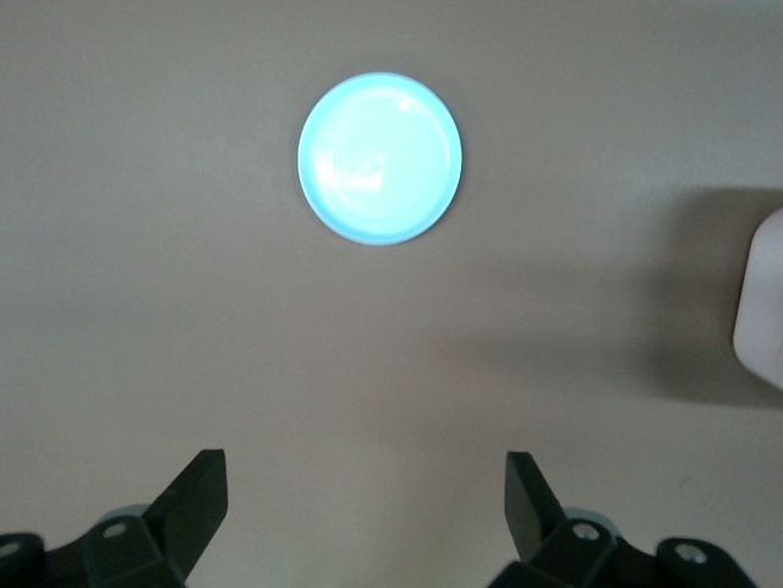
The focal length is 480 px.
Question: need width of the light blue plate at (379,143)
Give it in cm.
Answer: Approximately 18.5 centimetres.

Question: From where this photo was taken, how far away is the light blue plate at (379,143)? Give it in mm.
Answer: Depth: 543 millimetres.

